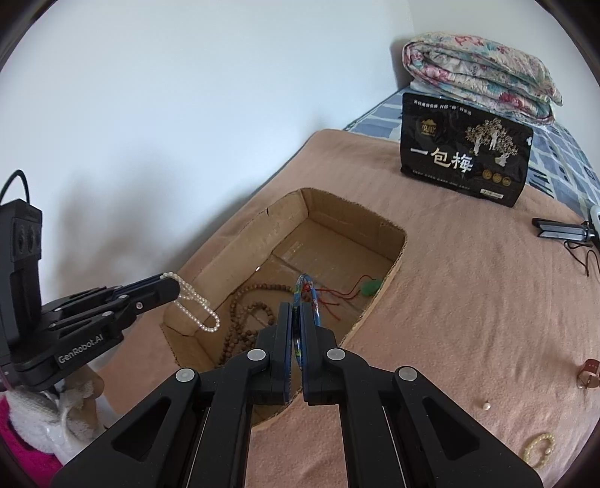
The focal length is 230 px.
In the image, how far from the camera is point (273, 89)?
38.2 centimetres

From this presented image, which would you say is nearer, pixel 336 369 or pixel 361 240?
pixel 336 369

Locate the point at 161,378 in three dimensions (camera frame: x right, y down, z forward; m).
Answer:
(-0.187, 0.181, 0.247)

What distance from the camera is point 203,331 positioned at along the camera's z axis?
27.2cm

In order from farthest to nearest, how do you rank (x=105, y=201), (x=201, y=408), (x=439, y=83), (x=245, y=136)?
(x=439, y=83), (x=245, y=136), (x=105, y=201), (x=201, y=408)

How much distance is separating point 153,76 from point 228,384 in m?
0.376

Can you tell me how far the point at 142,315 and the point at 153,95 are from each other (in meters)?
0.354

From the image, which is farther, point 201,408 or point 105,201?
point 105,201

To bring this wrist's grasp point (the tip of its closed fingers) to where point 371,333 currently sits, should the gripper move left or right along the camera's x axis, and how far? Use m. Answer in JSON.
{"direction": "right", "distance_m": 0.082}

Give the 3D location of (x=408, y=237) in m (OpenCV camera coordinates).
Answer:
(0.158, -0.016, 0.292)

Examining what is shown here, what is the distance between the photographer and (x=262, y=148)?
0.429 m

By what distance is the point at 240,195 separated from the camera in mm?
434

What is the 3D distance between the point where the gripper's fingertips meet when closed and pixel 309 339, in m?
0.040

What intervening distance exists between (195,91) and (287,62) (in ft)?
0.725

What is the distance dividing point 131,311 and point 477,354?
31.7 centimetres

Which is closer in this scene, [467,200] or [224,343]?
[224,343]

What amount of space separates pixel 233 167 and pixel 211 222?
10.9cm

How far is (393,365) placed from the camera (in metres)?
0.200

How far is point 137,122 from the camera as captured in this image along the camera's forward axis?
0.768ft

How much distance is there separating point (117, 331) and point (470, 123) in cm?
46.1

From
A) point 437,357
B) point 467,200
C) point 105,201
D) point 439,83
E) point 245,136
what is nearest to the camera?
point 437,357

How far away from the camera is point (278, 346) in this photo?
0.277 feet

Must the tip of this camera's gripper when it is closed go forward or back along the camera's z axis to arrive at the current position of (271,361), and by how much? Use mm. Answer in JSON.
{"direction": "back", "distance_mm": 52}

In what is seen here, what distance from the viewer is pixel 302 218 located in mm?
341

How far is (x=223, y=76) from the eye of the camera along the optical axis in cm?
29.7

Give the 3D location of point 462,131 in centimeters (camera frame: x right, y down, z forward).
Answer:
(26.1, -18.2, 25.4)

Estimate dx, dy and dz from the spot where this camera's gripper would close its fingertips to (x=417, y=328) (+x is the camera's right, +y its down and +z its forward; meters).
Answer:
(0.133, 0.050, 0.088)
